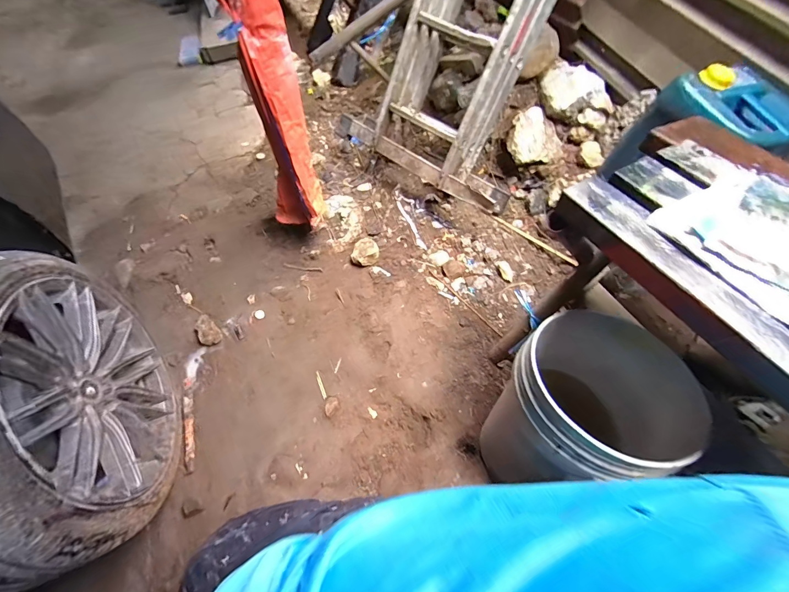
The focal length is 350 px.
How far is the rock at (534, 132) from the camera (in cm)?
132.7
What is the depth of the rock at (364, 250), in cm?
122.3
